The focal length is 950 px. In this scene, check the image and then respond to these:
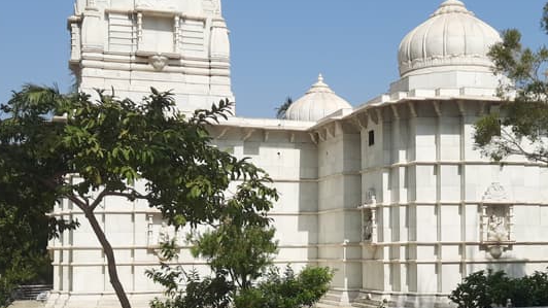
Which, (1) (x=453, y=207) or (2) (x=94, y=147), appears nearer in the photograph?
(2) (x=94, y=147)

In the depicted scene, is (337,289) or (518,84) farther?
(337,289)

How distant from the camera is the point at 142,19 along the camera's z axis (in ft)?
93.9

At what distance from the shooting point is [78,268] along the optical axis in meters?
26.4

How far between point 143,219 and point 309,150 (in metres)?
5.91

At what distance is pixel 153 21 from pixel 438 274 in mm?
11530

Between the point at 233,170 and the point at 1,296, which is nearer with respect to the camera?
the point at 233,170

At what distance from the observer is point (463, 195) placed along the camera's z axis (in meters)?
24.0

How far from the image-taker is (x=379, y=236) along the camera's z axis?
25394mm

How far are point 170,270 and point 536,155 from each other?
14.7 metres

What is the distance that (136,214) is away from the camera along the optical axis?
26.7 metres

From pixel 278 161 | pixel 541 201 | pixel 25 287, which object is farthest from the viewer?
pixel 25 287

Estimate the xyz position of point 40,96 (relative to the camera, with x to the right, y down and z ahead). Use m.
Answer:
(-2.95, -0.74, 12.30)

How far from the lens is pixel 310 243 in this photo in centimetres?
2932

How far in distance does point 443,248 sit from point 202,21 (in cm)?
1063

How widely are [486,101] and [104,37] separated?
37.6ft

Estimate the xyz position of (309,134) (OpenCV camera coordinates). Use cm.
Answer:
(112, -61, 2961)

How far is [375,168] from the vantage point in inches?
1006

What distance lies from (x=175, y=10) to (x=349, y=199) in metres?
7.73

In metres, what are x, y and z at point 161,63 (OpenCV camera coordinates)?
(-3.33, -2.69, 28.43)

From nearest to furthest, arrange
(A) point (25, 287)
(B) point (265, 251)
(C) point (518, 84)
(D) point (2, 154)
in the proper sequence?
(C) point (518, 84), (D) point (2, 154), (B) point (265, 251), (A) point (25, 287)

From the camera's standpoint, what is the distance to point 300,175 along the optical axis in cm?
2945

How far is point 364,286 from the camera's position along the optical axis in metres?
26.6
